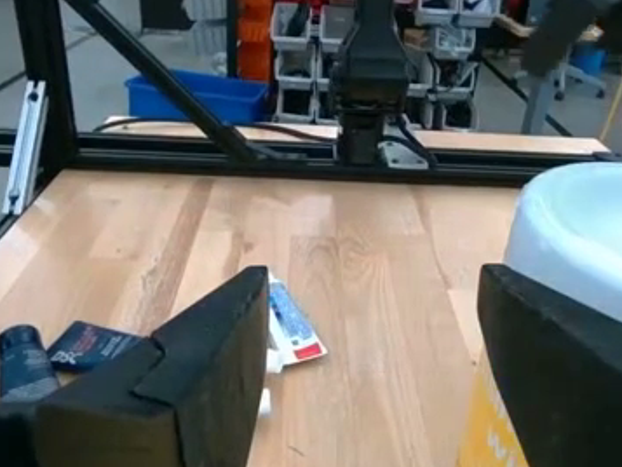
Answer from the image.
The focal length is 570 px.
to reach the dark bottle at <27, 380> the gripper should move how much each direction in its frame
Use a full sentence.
The displacement from the fingertips to the dark bottle at <27, 380> in the end-effector frame is 197mm to the left, 184mm down and 196mm forward.

